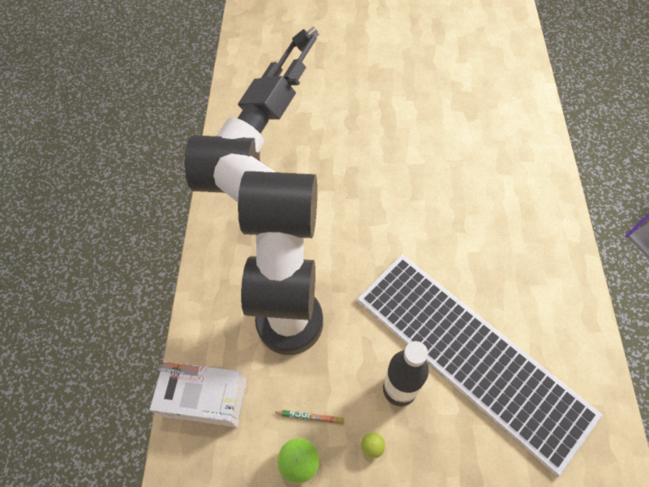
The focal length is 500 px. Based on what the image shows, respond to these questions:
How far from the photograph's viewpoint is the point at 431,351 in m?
0.890

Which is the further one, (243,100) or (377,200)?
(377,200)

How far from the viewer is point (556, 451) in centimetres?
81.0

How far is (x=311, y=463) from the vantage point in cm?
77.9

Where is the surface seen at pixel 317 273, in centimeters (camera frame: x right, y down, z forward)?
(-1.4, 5.8, 98.8)

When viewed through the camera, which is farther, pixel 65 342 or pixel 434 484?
pixel 65 342

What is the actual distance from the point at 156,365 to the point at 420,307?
1.144 m

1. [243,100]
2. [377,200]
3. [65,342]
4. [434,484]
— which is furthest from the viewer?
[65,342]

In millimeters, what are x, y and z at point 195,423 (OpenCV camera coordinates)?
(-221, 308, 865)

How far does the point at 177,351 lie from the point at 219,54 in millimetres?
765

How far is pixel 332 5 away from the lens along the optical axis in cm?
135.4

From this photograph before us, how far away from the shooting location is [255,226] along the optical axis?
0.716 m

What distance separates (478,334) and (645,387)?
1.110m

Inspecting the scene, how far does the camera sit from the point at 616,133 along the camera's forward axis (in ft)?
6.965

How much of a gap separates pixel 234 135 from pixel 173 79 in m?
1.750

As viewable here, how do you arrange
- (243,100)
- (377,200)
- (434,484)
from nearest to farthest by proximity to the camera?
1. (434,484)
2. (243,100)
3. (377,200)

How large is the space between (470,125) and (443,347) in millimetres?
532

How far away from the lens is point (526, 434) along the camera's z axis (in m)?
0.821

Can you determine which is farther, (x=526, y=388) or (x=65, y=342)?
(x=65, y=342)

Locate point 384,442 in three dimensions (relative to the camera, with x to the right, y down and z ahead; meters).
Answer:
(0.096, 0.321, 0.812)

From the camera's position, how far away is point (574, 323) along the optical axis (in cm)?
92.2

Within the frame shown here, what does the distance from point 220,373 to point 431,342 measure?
1.214 feet

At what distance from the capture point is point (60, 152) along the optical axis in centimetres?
218.6
